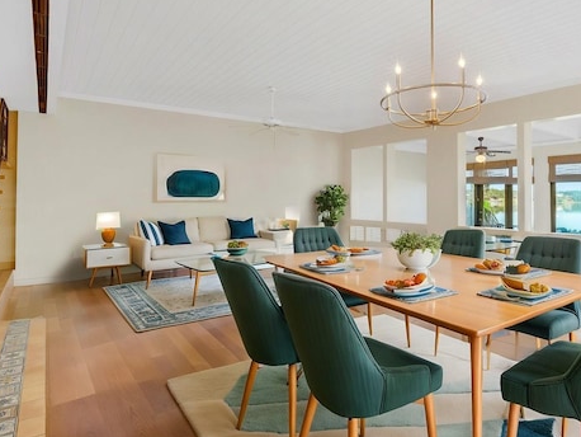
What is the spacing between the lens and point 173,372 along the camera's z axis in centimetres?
292

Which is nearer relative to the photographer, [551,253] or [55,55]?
[551,253]

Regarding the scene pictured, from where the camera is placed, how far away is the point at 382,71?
14.0 feet

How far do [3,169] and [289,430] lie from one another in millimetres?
5278

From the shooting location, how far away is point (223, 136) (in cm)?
688

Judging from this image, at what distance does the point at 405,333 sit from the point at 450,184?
10.3 feet

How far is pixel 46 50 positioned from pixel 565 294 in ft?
13.1

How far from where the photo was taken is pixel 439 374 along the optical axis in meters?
1.66

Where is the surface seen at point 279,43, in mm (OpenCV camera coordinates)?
(-94, -1614, 3606)

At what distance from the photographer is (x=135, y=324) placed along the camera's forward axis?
390 centimetres

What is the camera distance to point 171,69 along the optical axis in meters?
4.48

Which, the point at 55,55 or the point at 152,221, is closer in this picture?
the point at 55,55

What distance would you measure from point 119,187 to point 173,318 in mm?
2865

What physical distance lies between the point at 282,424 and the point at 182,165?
501 cm

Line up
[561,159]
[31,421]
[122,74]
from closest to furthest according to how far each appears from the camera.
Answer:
1. [31,421]
2. [122,74]
3. [561,159]

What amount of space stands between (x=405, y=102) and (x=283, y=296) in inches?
182

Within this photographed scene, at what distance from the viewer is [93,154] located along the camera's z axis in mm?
5924

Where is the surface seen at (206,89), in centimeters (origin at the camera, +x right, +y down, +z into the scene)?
(-109, -170, 527)

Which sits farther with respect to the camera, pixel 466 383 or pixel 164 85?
pixel 164 85

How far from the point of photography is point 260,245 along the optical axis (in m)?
6.29

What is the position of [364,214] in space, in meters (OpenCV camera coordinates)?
(1.73, -0.12, 9.13)

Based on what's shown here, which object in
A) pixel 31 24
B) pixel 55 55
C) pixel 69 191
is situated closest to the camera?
pixel 31 24

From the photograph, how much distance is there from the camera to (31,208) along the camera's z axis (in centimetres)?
561
